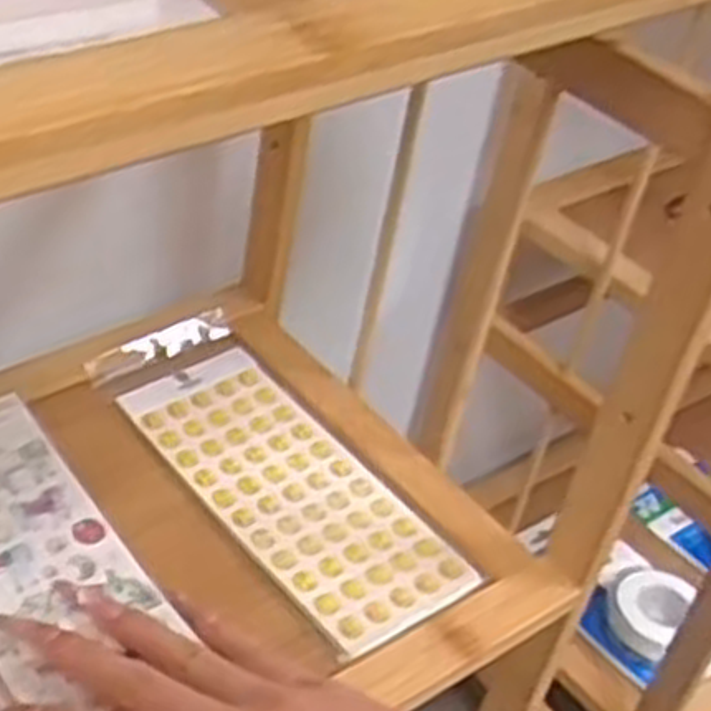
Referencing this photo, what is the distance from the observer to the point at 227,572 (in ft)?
1.586

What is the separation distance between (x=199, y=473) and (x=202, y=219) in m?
0.139

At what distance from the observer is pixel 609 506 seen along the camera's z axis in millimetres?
476

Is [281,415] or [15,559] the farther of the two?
[281,415]

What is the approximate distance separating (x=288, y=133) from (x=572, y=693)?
0.444 meters

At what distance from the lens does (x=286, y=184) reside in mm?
565

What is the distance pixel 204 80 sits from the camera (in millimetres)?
212

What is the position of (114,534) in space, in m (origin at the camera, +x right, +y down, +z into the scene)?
(-0.097, 0.073, 0.487)

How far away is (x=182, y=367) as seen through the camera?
57.6 cm

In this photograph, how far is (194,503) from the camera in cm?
51.1

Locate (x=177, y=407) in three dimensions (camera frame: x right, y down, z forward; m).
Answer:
(-0.081, 0.024, 0.550)

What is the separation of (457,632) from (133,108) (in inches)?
12.45

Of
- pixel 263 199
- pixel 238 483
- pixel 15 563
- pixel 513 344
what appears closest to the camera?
pixel 15 563

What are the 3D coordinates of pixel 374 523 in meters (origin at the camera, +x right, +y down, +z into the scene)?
(0.007, 0.070, 0.516)

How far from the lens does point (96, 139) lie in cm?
20.0

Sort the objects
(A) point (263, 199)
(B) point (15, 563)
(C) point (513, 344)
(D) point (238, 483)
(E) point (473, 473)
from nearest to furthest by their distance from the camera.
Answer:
(B) point (15, 563) < (D) point (238, 483) < (A) point (263, 199) < (C) point (513, 344) < (E) point (473, 473)

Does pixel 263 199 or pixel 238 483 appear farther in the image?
pixel 263 199

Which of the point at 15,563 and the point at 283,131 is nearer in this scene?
the point at 15,563

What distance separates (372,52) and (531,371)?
513 mm

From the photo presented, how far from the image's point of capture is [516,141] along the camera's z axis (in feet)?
2.234

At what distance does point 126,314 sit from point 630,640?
0.431 m

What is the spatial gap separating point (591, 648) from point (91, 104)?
699 millimetres

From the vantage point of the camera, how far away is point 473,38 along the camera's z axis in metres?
0.252
